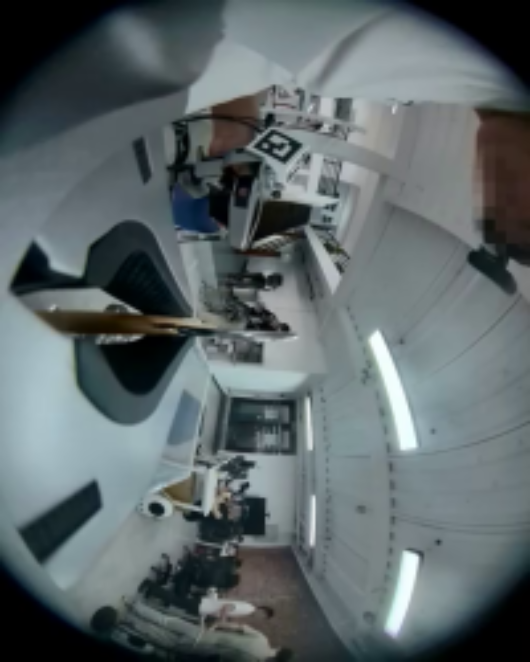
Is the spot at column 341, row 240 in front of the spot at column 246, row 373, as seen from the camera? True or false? False.
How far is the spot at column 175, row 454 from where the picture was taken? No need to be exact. Around 2 ft.
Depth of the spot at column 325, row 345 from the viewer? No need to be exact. Around 13 ft.
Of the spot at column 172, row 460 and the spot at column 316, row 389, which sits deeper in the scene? The spot at column 316, row 389.
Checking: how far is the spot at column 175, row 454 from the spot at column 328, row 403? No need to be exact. Around 11 ft.
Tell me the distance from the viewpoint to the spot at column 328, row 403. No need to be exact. Around 11 ft.
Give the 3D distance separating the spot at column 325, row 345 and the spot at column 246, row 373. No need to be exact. Around 7 ft.
